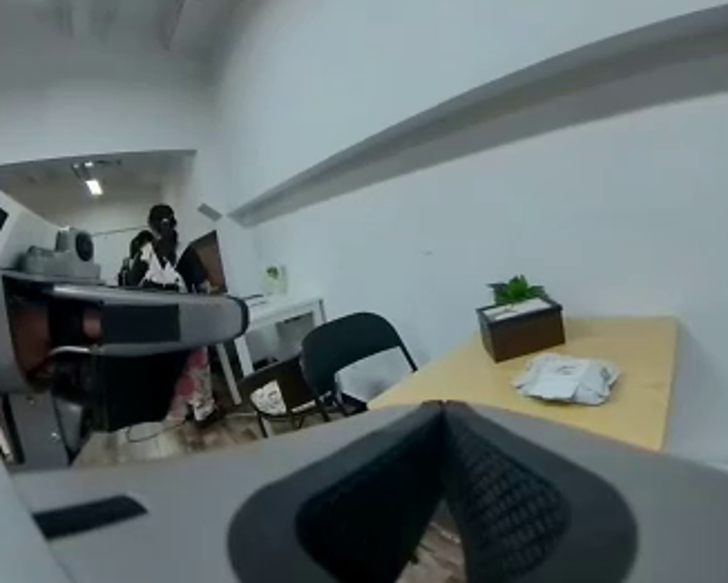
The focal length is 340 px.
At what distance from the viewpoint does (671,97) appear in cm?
54.4

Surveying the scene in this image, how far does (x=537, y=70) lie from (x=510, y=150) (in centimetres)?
29.1

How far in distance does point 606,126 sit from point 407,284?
107.2 cm

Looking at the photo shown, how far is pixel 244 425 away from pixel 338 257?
4.574 feet

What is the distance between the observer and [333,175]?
6.069 ft

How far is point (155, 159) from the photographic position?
3.873 meters

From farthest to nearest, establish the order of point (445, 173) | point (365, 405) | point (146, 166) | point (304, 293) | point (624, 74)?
1. point (146, 166)
2. point (304, 293)
3. point (365, 405)
4. point (445, 173)
5. point (624, 74)

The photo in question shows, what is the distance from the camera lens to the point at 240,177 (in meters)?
2.694

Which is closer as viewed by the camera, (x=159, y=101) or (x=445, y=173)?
(x=445, y=173)

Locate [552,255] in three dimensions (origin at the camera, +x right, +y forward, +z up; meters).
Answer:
(0.601, 0.965, 0.103)

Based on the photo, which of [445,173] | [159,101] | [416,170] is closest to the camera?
[445,173]

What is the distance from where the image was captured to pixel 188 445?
7.361 feet

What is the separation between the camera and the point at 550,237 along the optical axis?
0.953m

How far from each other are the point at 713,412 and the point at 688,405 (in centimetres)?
7.8

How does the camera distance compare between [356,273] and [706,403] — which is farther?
[356,273]

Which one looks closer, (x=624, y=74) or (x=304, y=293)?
(x=624, y=74)

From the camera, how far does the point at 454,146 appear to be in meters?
1.156

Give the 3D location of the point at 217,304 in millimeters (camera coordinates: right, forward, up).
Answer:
(-80, 185, -8)

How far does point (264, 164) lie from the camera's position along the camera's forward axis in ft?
7.311

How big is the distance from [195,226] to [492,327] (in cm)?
402.9

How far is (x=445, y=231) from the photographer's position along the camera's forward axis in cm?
130.8

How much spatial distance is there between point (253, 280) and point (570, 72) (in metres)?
3.013

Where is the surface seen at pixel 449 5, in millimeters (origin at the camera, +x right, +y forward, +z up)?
(240, 835, 927)
